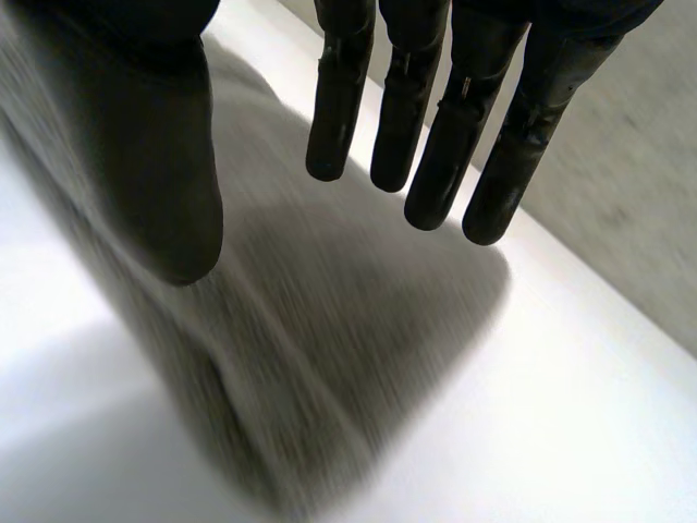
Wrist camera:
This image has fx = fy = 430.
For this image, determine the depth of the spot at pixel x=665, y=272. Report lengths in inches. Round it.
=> 21 inches
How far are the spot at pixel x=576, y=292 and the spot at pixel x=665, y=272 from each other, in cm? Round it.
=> 14 centimetres
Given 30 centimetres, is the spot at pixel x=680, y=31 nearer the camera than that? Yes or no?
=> No
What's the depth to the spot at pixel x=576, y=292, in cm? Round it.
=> 51 centimetres
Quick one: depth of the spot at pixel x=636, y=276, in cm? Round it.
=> 56 centimetres
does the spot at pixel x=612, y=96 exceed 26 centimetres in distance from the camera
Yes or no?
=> Yes
